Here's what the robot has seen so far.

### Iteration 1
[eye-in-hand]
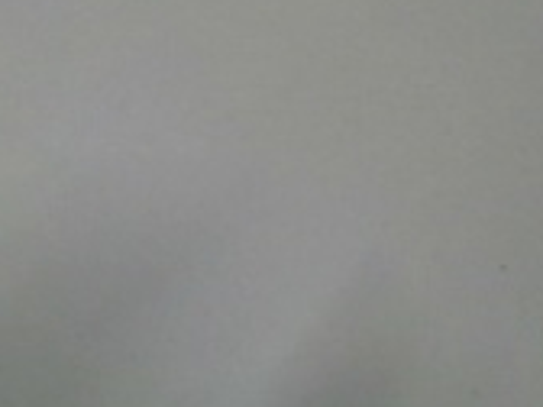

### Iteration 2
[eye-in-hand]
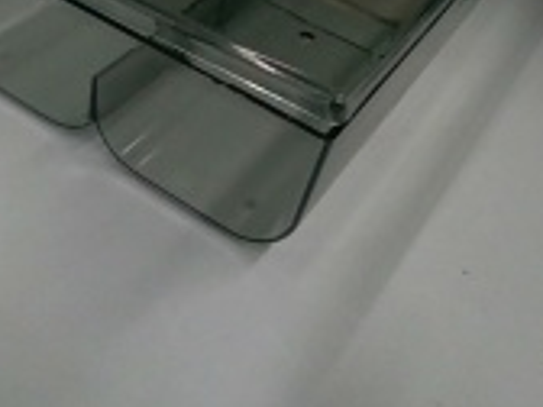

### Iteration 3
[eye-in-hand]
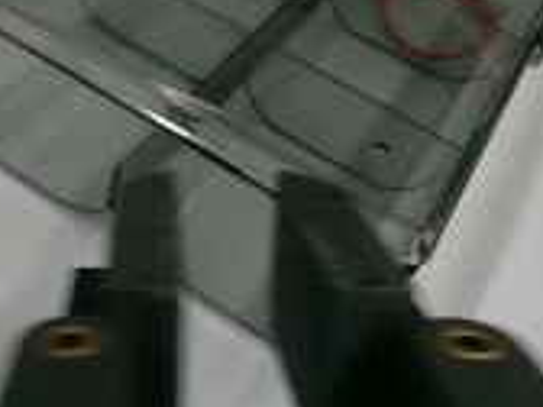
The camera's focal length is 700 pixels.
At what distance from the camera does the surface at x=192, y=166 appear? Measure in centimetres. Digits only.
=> 13.6
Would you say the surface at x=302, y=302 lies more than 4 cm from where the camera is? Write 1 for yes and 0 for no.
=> 1
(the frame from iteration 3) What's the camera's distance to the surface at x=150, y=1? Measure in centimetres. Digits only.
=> 22.8
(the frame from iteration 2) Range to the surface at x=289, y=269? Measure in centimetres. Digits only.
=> 18.2
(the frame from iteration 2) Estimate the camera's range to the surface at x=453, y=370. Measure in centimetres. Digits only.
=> 17.4
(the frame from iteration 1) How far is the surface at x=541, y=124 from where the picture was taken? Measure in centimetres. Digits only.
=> 24.8
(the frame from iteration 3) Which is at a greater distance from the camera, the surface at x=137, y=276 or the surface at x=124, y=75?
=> surface at x=124, y=75
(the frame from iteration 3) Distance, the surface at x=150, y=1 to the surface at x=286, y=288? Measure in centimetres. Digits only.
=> 15.9
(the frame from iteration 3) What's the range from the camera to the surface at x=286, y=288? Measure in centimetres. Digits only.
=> 9.7
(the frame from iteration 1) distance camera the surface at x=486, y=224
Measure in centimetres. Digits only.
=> 21.2
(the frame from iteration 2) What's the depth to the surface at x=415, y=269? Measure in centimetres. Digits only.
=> 19.2
